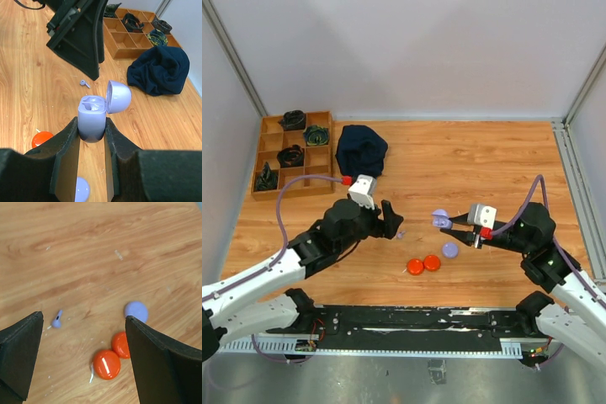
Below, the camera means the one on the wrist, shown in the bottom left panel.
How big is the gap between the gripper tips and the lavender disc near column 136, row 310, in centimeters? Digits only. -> 22.6
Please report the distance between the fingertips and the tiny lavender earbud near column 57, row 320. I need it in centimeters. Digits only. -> 16.0
